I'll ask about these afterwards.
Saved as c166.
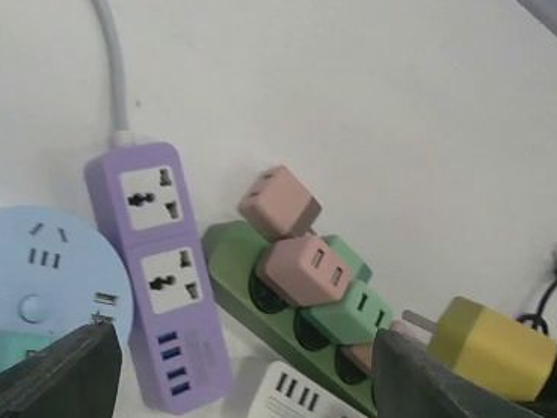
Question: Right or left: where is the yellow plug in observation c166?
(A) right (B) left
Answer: A

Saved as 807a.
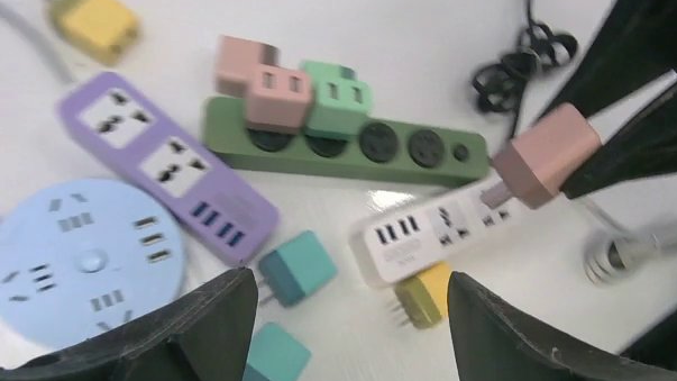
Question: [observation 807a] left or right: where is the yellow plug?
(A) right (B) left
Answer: B

